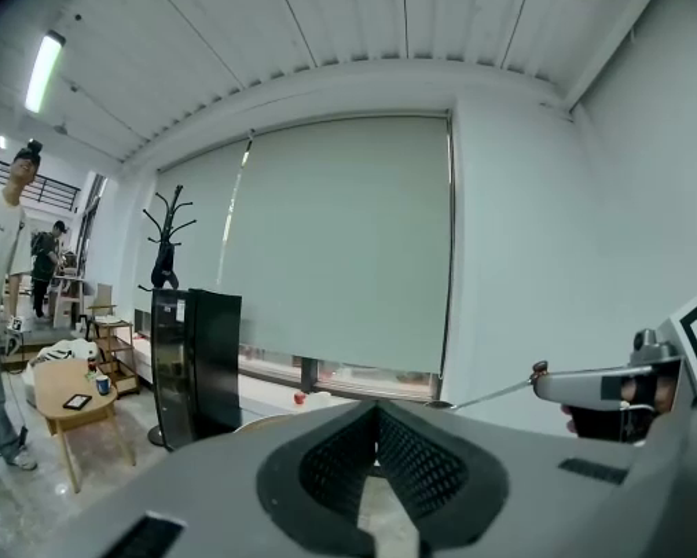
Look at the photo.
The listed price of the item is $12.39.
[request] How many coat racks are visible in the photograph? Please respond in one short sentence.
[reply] There is one coat rack visible.
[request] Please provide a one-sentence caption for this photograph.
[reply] A wide-angle view from a gripper shows a bright room with large covered windows and people at the left.
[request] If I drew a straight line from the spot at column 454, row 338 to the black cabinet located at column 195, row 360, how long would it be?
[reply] 1.401 metres
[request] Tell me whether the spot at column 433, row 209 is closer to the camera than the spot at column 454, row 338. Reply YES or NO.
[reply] NO
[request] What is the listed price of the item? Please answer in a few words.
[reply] $12.39
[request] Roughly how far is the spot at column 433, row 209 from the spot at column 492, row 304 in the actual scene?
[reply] 0.718 metres
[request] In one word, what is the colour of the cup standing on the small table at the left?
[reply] Blue
